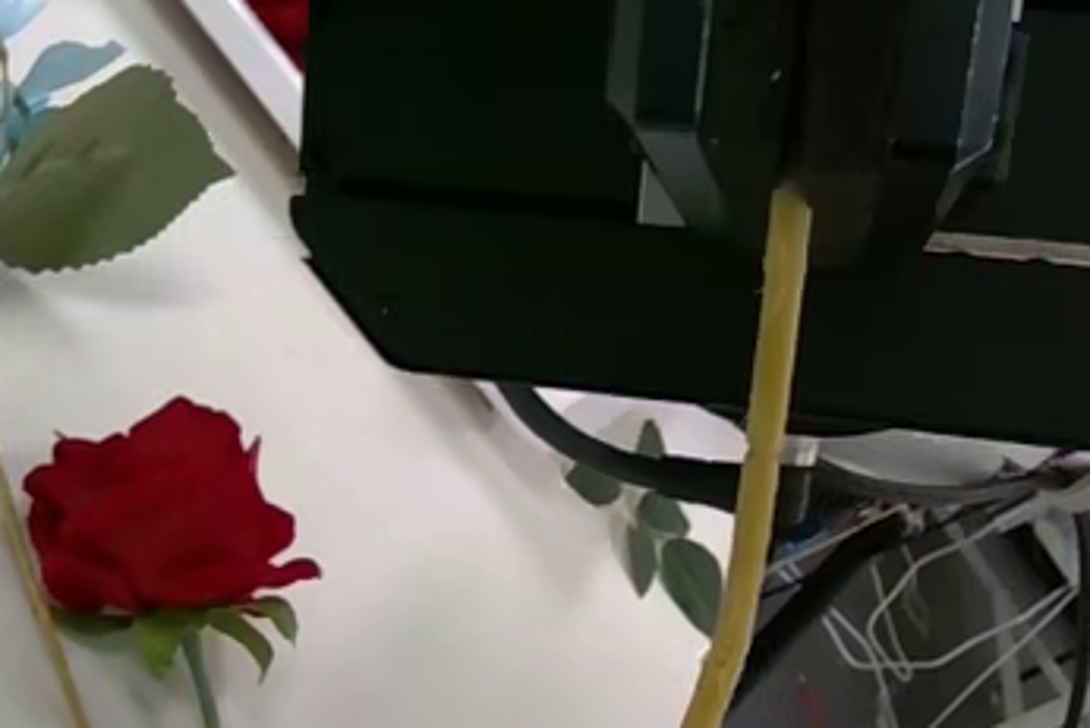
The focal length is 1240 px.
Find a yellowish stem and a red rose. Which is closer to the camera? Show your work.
Yellowish stem: at (789, 219), depth ≈ 9.6 cm
Red rose: at (181, 508), depth ≈ 36.9 cm
Depths: 9.6 < 36.9
Closer to the camera: yellowish stem
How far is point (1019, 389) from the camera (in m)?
0.130
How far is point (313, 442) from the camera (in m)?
0.535
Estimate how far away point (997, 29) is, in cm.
7.7
